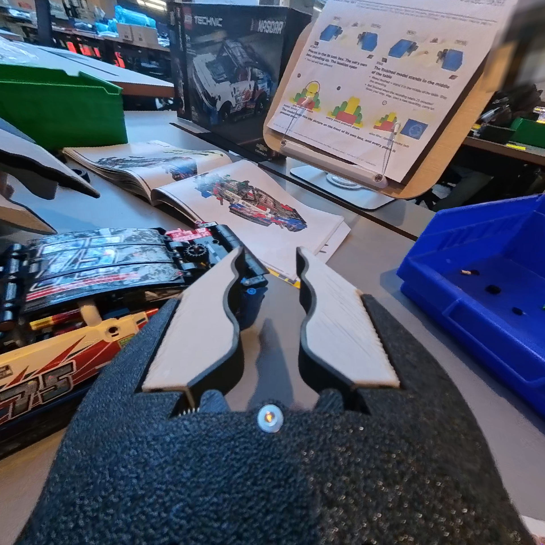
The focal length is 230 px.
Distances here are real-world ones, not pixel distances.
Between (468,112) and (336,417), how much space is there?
0.466m

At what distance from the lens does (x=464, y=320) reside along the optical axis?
0.703 feet

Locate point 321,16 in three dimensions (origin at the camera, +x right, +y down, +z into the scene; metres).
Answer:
(0.087, -0.459, 0.409)

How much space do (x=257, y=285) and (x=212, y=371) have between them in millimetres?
129

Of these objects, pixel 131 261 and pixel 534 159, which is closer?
pixel 131 261

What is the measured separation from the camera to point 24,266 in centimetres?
14.6

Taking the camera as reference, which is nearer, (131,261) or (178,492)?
(178,492)

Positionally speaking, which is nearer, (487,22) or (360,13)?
(487,22)

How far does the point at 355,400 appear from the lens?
63 mm

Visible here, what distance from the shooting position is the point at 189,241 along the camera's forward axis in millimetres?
220

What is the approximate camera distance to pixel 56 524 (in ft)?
0.130

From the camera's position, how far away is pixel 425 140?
0.352 meters

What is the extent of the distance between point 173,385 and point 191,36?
87.2 cm

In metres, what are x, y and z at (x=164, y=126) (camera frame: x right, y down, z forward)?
(-0.316, -0.427, 0.669)

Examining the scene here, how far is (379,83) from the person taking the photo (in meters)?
0.375

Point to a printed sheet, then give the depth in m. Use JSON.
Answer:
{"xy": [380, 88], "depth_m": 0.375}

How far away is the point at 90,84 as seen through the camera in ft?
1.726

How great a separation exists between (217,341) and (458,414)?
0.222 feet
